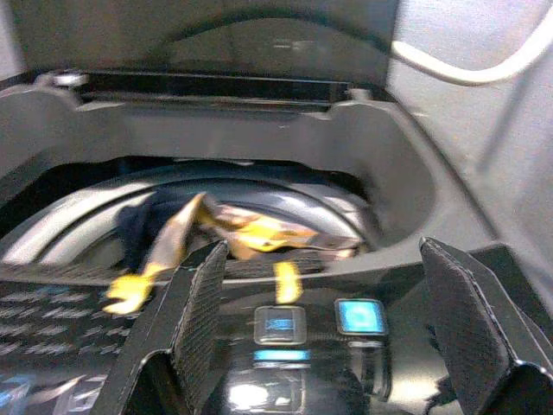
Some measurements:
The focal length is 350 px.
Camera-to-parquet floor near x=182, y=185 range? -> Parquet floor not found.
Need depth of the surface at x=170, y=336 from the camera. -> 70mm.
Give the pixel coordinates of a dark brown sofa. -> No dark brown sofa in view.
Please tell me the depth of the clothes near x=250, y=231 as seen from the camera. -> 437mm.
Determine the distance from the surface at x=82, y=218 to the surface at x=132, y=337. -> 431mm.
